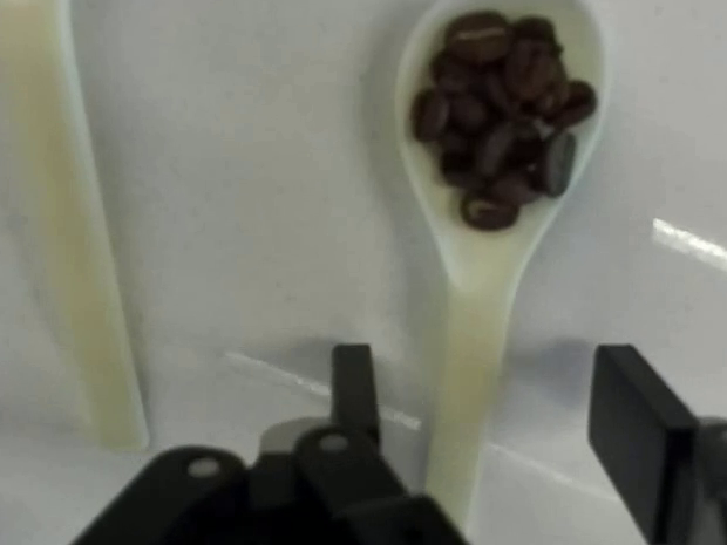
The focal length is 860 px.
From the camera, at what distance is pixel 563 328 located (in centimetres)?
17.6

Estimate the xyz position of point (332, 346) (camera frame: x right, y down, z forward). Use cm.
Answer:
(-0.6, 1.5, 17.5)

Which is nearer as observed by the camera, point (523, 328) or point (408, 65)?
point (408, 65)

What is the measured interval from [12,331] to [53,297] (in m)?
0.012

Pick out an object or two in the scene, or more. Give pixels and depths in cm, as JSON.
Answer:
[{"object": "spoon", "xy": [478, 276], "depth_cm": 16.7}, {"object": "counter", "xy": [257, 189], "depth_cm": 16.1}]

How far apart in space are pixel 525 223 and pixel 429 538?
7.9cm

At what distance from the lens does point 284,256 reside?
166 millimetres

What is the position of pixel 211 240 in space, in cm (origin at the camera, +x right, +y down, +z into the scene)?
(-2.9, -0.6, 16.5)

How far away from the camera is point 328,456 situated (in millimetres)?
121

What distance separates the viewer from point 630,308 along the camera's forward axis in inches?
6.87

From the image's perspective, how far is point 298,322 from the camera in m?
0.172

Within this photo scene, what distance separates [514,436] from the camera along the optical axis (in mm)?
185

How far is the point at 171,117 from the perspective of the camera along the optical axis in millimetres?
155

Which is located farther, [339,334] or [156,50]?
[339,334]

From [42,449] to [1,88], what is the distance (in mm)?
76

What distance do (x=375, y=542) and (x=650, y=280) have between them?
100 mm

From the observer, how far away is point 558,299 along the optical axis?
173 mm
